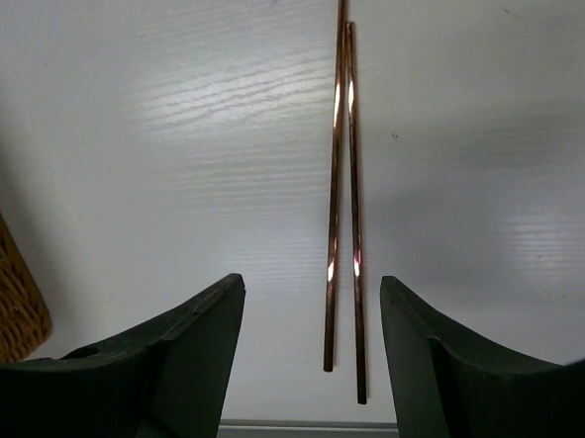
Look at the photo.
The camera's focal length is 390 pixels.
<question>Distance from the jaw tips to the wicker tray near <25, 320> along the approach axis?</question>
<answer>1.6 inches from the fingertips.</answer>
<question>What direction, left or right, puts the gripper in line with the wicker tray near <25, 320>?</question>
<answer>Left, judging by the image.</answer>
